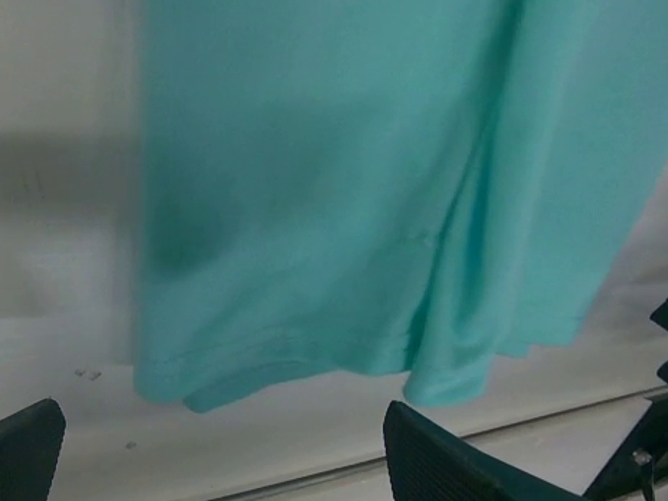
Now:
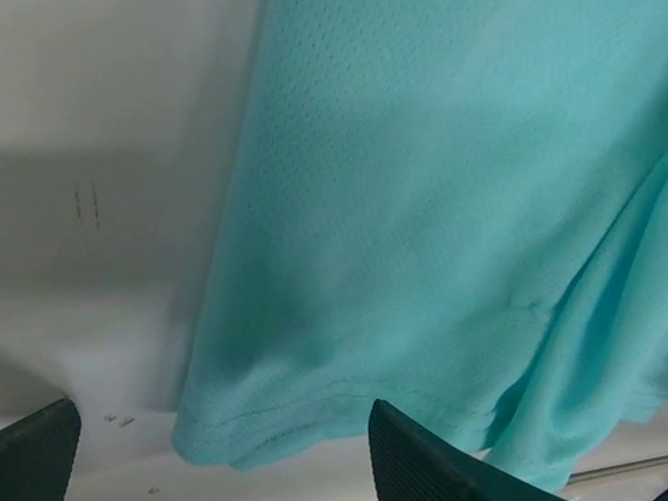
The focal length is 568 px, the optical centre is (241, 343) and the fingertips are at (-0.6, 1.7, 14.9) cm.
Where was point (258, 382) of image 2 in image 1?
[197, 325]
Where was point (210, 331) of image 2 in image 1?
[148, 282]
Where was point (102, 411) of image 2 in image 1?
[72, 366]
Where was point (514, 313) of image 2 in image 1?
[408, 244]
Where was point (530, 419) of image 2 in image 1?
[435, 332]
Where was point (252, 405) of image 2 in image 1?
[194, 343]
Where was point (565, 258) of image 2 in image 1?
[439, 192]
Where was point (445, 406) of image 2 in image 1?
[367, 334]
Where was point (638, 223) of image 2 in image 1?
[486, 155]
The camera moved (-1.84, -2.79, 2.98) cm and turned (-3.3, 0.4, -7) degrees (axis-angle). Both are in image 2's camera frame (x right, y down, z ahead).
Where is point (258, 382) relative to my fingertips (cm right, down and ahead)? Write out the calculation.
Same point in image 1: (197, 325)
Lens distortion: small
With the camera's turn undone = (197, 325) rotated by (3.3, -0.4, 7) degrees = (197, 287)
Parallax in y = 287 - 382 = -95 px
Pixels from centre = 287 - 343 = -56 px
Depth = (focal length * move down - pixels from centre * move ahead) / parallax = (568 * (-2.79) - (-56) * 2.98) / (-95) = (-1584.72 - (-166.88)) / (-95) = -1417.84 / (-95) = 14.9 cm
Right of the camera = (x - centre x) * depth / focal length = (258 - 241) * 14.9 / 568 = 0.4 cm
Down from the camera = (y - centre y) * depth / focal length = (382 - 343) * 14.9 / 568 = 1.0 cm
From the fingertips = (right, down, depth) - fingertips = (0.4, 1.0, 14.9) - (-0.6, 1.7, 14.9) = (1.0, -0.7, 0.0) cm
Between the fingers? yes
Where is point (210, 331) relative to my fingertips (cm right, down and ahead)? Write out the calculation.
Same point in image 1: (148, 282)
Lens distortion: small
With the camera's turn undone = (148, 282) rotated by (3.3, -0.4, 7) degrees = (153, 237)
Parallax in y = 237 - 331 = -94 px
Pixels from centre = 237 - 343 = -106 px
Depth = (focal length * move down - pixels from centre * move ahead) / parallax = (568 * (-2.79) - (-106) * 2.98) / (-94) = (-1584.72 - (-315.88)) / (-94) = -1268.84 / (-94) = 13.5 cm
Right of the camera = (x - centre x) * depth / focal length = (210 - 241) * 13.5 / 568 = -0.7 cm
Down from the camera = (y - centre y) * depth / focal length = (331 - 343) * 13.5 / 568 = -0.3 cm
From the fingertips = (right, down, depth) - fingertips = (-0.7, -0.3, 13.5) - (-0.6, 1.7, 14.9) = (-0.1, -2.0, -1.4) cm
Between the fingers? no
